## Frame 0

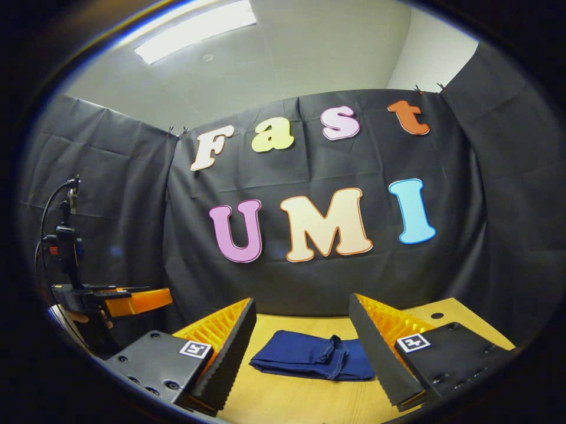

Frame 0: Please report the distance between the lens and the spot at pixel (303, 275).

776 millimeters.

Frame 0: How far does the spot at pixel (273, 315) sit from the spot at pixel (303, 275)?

330 millimeters.

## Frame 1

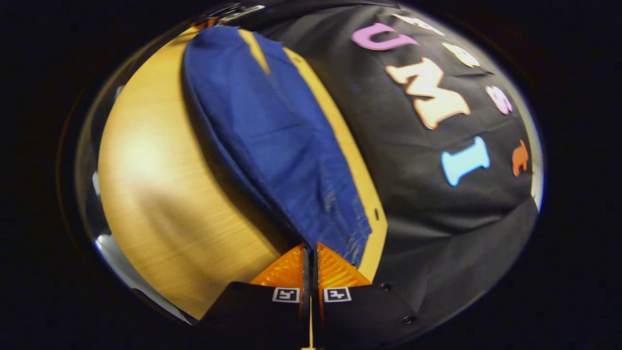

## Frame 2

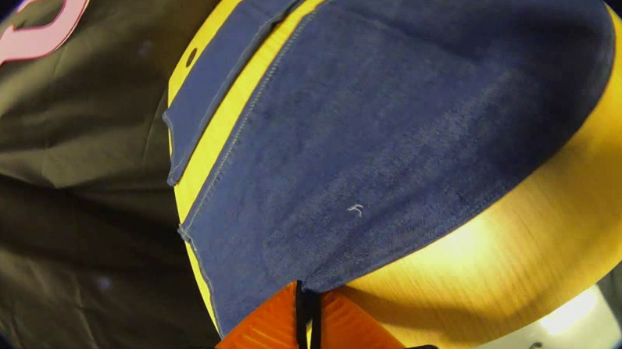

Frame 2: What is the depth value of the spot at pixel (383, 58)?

125 millimeters.

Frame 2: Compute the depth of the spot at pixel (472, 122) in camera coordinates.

89 millimeters.

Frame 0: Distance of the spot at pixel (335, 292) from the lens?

726 millimeters.

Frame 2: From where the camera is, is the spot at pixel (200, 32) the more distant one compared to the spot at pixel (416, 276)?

Yes.

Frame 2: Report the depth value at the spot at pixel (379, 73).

126 millimeters.

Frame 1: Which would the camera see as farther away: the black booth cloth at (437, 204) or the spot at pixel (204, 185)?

The black booth cloth at (437, 204).

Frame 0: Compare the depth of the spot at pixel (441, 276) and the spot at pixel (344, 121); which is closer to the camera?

The spot at pixel (441, 276).

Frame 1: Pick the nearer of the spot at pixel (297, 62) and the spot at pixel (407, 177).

The spot at pixel (297, 62).

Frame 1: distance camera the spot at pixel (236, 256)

122 millimeters.

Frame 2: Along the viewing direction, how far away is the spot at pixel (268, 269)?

165 millimeters.

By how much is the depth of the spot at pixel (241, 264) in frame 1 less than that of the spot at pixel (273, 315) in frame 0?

710 millimeters.

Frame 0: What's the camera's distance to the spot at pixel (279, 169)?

899 millimeters.

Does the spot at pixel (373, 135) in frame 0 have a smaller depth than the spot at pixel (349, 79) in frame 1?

No.

